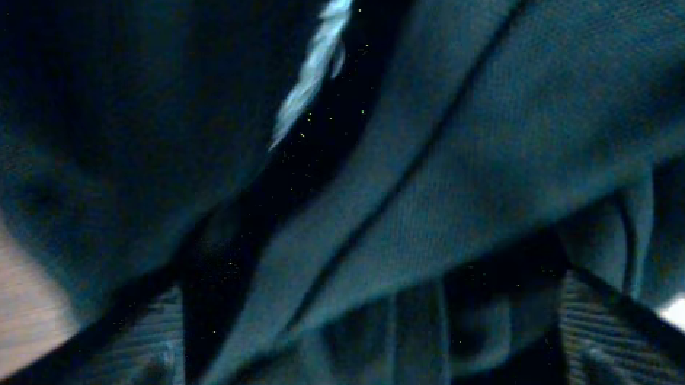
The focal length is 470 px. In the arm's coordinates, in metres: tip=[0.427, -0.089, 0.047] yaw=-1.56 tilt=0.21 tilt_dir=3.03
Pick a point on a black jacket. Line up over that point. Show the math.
Black jacket: pixel (579, 112)
Going straight down, the gripper lands at: (378, 271)
Gap right in the image: about 0.039 m
Gap up in the image: about 0.031 m
Image right, in the arm's axes = (cos(yaw), sin(yaw)) = (cos(-1.56), sin(-1.56)) = (0.011, -1.000)
Image up, in the arm's axes = (-sin(yaw), cos(yaw)) = (1.000, 0.011)
Move = gap right * image right + gap up * image up = 0.039 * (0.011, -1.000) + 0.031 * (1.000, 0.011) = (0.031, -0.039) m
New position = tip + move = (0.427, -0.089) + (0.031, -0.039) = (0.458, -0.128) m
Distance to move = sqrt(0.031^2 + (-0.039)^2) = 0.050 m
Lined up before the move (within 0.02 m)? 0.050 >= 0.02, so no
